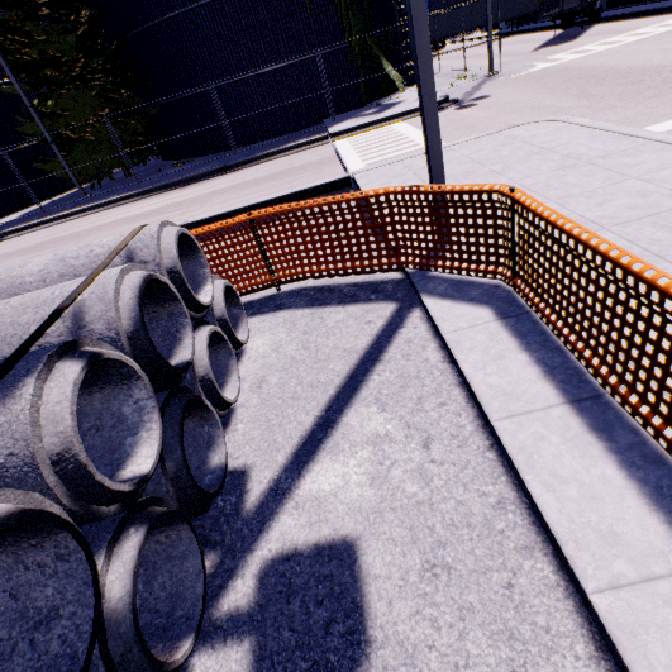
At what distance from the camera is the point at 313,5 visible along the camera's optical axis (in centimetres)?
1865

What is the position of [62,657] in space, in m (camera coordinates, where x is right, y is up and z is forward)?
(-1.19, -1.40, 1.80)

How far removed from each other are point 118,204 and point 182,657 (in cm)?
1858

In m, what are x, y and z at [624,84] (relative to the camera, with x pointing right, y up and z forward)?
(8.64, 7.54, 11.88)

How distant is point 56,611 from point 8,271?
11.2ft

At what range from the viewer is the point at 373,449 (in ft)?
11.4

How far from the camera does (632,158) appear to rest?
6.62 meters

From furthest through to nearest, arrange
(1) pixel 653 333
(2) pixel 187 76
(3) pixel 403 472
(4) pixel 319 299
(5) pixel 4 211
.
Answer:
(5) pixel 4 211 > (2) pixel 187 76 > (4) pixel 319 299 > (1) pixel 653 333 > (3) pixel 403 472

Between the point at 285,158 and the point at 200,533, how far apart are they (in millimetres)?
15681

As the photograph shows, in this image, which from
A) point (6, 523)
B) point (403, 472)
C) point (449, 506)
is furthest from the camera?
point (403, 472)

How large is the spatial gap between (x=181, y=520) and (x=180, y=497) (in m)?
0.28

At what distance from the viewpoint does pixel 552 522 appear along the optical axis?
2.49 meters

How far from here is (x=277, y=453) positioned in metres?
3.71

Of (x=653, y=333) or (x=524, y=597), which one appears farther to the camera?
(x=653, y=333)

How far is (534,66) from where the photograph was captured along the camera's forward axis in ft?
62.7

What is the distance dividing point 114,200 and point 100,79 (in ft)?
27.5

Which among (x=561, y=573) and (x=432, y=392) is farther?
(x=432, y=392)

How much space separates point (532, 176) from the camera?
23.4 ft

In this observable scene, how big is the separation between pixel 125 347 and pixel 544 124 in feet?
35.1

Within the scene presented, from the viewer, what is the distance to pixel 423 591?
2.51 m

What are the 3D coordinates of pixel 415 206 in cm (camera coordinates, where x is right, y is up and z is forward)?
(99, 160, 499)

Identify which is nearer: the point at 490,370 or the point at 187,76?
the point at 490,370

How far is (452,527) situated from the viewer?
2.77m
